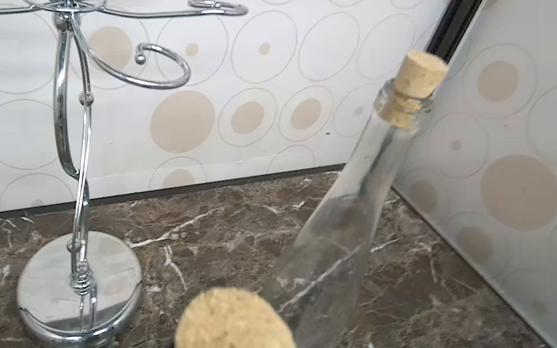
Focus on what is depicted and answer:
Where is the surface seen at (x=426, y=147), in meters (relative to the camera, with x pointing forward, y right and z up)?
(0.769, 0.257, 0.048)

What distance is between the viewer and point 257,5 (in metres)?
0.51

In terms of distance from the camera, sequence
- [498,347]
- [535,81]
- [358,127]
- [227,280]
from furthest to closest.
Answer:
[358,127] → [535,81] → [498,347] → [227,280]

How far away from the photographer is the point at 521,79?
630 millimetres

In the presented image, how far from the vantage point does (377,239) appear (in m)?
0.63

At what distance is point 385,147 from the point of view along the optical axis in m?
0.25

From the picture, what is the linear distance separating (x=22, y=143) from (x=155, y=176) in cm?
20.6

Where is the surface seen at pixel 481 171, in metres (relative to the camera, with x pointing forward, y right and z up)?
(0.695, 0.311, 0.006)

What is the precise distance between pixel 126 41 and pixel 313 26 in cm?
27.4

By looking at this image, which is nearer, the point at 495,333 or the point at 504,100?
the point at 495,333

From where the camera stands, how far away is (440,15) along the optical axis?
26.72 inches

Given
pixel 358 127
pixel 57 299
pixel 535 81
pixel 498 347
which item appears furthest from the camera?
pixel 358 127

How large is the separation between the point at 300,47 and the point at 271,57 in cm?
4.7

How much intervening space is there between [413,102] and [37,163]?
47.9 cm

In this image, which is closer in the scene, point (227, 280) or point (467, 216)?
point (227, 280)

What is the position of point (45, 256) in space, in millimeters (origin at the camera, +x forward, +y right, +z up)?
(410, -282, -94)

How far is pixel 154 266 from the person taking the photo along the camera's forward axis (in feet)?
1.55

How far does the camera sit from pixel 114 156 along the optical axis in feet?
1.75

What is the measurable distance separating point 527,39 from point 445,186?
24.4 cm

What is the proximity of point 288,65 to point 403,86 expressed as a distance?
38.7 cm

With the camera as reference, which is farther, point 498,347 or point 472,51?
point 472,51

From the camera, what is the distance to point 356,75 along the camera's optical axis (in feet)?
2.21

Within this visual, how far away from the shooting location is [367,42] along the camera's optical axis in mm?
641
